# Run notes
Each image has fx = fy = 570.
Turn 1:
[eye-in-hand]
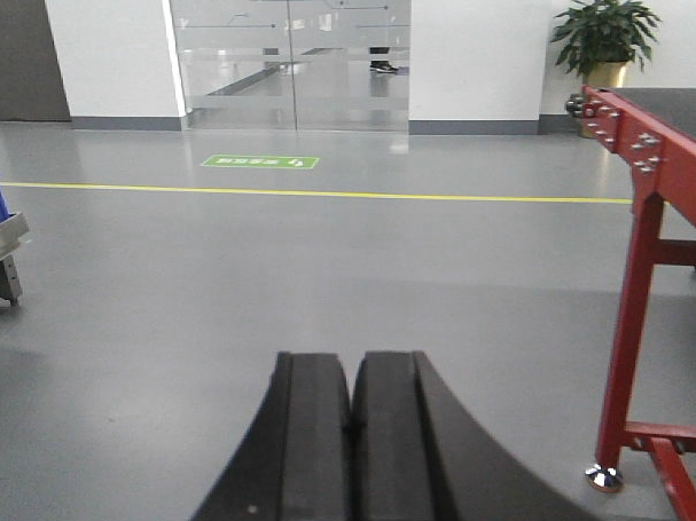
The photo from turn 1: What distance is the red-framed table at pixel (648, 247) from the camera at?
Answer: about 1.07 m
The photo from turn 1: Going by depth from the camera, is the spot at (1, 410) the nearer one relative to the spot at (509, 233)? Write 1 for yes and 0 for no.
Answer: 1
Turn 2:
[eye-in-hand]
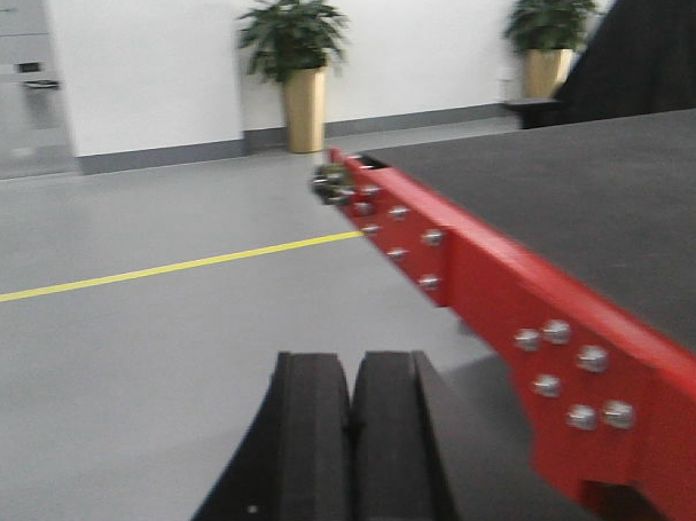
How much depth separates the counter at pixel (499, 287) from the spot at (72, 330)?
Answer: about 1.33 m
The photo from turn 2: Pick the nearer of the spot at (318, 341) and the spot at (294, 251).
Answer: the spot at (318, 341)
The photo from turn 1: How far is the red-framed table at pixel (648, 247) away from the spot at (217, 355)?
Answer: about 1.19 m
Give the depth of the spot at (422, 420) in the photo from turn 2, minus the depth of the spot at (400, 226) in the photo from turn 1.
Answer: -2.46 m
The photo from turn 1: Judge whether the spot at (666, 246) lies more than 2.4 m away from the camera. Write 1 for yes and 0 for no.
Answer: 0
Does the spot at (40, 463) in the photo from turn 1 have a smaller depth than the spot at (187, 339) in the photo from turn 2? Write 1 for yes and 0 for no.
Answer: 1
